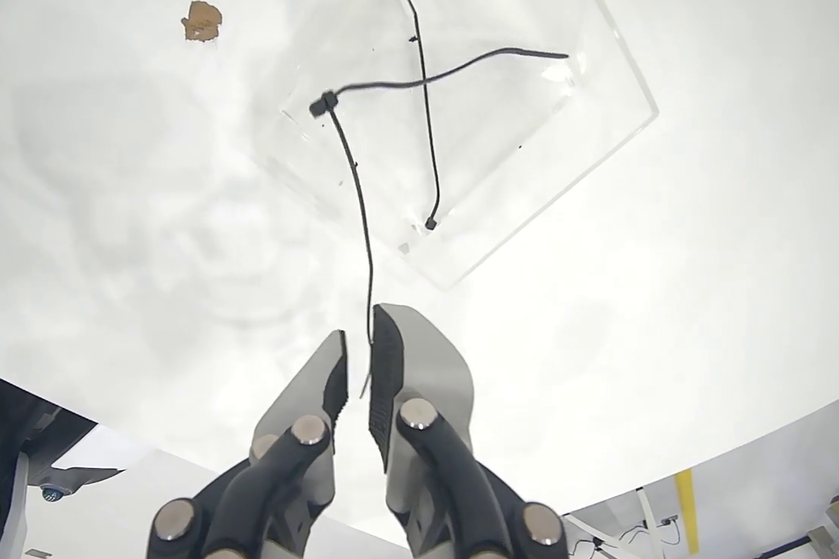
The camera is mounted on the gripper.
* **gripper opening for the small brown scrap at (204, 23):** 1.3 cm
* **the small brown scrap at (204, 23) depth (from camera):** 12.1 cm
